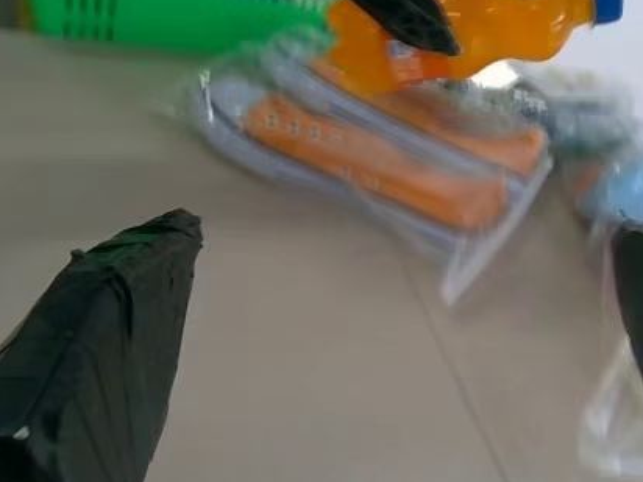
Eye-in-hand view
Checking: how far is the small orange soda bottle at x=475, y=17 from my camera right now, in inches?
12.9
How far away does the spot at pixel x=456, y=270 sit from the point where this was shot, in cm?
48.2
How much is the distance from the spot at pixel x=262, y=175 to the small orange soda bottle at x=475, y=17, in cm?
22.3
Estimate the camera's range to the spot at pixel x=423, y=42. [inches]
13.0
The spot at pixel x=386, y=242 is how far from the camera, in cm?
48.5
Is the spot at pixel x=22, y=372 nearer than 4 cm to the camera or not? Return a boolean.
False
